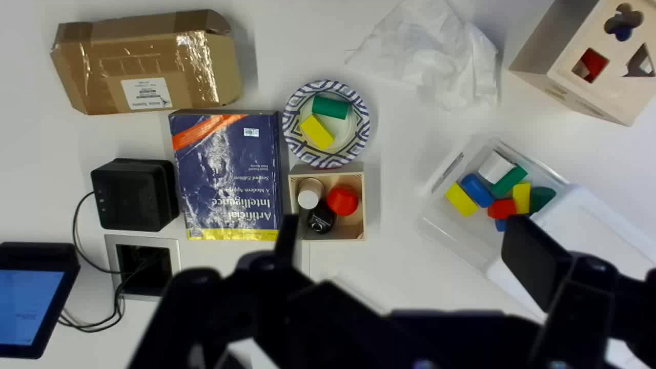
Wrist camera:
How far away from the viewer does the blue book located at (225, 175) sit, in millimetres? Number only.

683

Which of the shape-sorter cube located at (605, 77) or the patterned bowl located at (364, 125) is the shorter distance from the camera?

shape-sorter cube

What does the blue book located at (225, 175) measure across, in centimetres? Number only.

19.6

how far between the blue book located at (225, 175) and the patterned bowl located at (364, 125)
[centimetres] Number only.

26.4

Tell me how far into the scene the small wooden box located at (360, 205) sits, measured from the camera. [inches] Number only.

28.2

